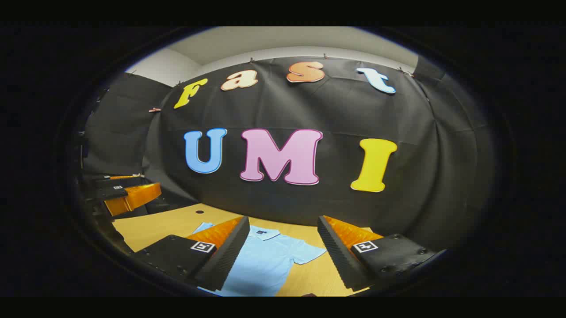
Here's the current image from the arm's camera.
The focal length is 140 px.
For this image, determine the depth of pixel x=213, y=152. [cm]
53.1
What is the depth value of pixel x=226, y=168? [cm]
51.9
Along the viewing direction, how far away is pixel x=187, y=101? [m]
0.504
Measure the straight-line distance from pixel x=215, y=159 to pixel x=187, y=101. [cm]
48.2
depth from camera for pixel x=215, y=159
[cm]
53.3
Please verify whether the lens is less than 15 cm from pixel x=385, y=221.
no
